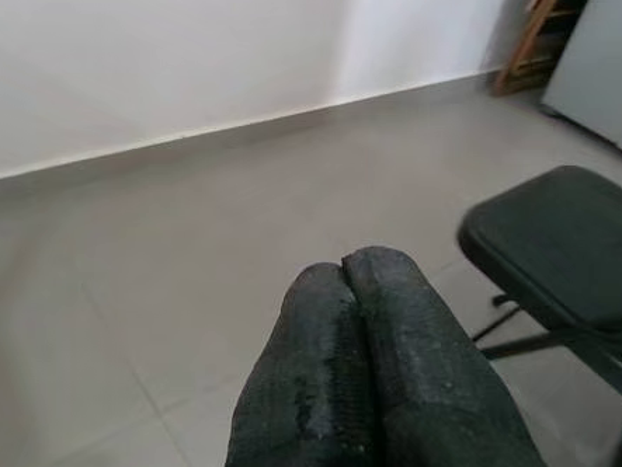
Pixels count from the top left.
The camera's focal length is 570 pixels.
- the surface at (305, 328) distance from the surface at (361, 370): 0.9 cm
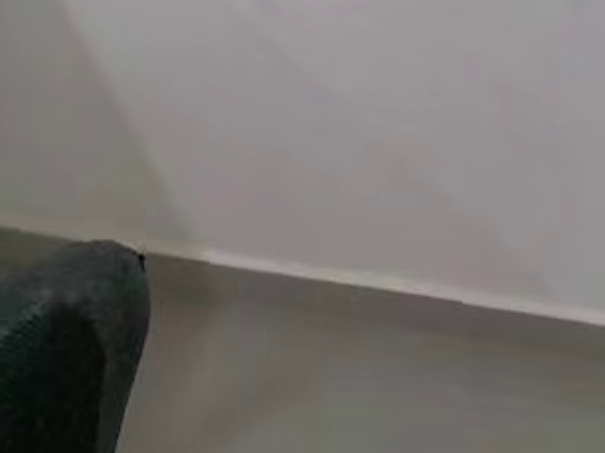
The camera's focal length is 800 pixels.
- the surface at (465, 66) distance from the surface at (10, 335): 76.3 cm
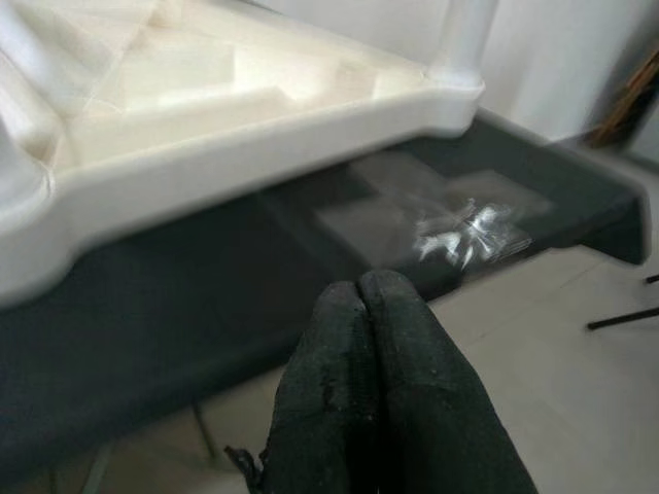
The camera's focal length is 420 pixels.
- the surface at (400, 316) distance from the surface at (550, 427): 96.7 cm
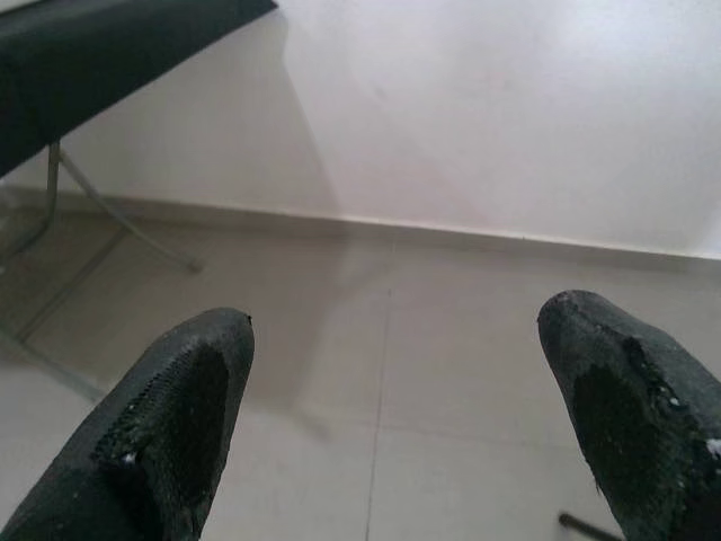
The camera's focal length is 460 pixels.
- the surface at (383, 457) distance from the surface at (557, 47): 95.9 cm
